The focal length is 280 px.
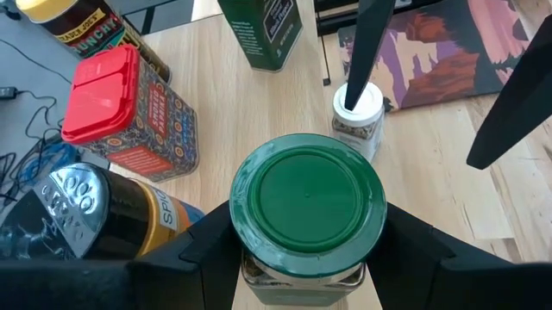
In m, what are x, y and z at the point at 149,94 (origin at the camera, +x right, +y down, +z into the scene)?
(-0.088, -0.043, 0.190)

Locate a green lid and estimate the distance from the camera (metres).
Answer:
(308, 197), 0.078 metres

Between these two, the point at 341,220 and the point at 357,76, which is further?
the point at 357,76

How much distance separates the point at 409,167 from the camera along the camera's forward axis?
0.324m

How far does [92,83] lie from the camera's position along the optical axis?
0.170m

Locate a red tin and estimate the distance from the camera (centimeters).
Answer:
(121, 112), 15.6 centimeters

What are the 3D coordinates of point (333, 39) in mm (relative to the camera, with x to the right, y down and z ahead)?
(83, -180, 421)

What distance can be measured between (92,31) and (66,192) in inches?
6.15

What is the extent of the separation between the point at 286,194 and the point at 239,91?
182 mm

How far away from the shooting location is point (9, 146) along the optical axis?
176.0cm

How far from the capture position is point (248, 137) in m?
0.223

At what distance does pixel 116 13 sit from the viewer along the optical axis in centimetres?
21.3

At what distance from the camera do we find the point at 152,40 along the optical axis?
303 mm

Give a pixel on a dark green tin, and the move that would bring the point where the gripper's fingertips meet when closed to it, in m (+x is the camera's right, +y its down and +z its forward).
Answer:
(262, 31), offset (-0.022, -0.113, 0.096)

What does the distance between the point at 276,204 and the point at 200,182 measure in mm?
153

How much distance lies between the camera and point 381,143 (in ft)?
1.126

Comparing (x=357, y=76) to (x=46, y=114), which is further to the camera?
(x=46, y=114)

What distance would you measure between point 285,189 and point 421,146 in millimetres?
302

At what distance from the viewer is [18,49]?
7.249 ft

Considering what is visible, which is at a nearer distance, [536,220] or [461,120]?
[536,220]
